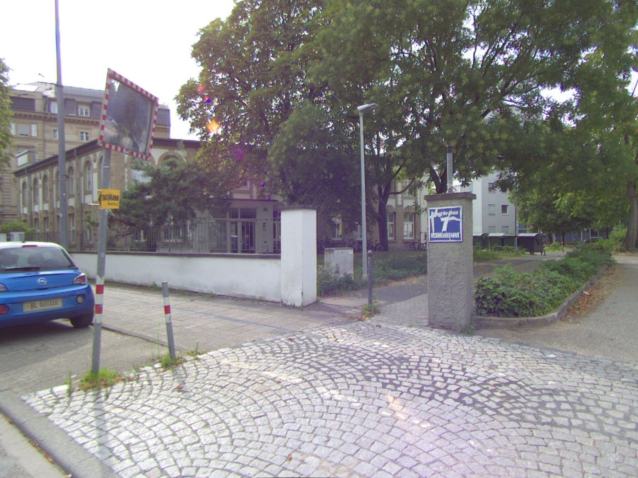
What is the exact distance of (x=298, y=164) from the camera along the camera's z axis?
15260mm

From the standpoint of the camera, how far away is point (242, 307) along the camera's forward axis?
823 cm

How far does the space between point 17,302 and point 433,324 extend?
6.19 m

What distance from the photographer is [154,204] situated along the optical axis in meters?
20.1

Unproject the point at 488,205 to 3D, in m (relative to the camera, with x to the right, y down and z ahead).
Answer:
(24.92, -4.69, 59.34)

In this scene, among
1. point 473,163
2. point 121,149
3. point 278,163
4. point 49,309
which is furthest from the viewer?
point 278,163

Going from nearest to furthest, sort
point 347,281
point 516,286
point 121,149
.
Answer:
1. point 121,149
2. point 516,286
3. point 347,281

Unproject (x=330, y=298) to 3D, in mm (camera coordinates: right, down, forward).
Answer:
(255, 1292, 8904)

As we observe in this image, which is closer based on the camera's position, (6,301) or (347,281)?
(6,301)

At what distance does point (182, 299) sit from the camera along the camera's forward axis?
954 centimetres

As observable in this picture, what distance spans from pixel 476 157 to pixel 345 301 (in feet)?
21.2

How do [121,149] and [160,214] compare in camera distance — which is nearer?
[121,149]

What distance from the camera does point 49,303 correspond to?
5.88 metres

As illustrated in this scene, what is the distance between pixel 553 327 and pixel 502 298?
865 millimetres

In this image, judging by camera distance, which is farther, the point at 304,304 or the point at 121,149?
the point at 304,304

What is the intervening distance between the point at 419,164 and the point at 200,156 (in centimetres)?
1384

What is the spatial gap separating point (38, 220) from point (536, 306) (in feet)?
133

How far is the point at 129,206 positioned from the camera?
1904 cm

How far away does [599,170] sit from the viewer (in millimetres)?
15083

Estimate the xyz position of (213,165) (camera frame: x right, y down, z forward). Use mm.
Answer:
(-6246, -4206, 22988)

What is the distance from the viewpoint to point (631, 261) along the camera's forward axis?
19.0 metres

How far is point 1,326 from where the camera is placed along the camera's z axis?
17.6 ft

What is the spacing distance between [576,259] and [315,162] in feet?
29.7
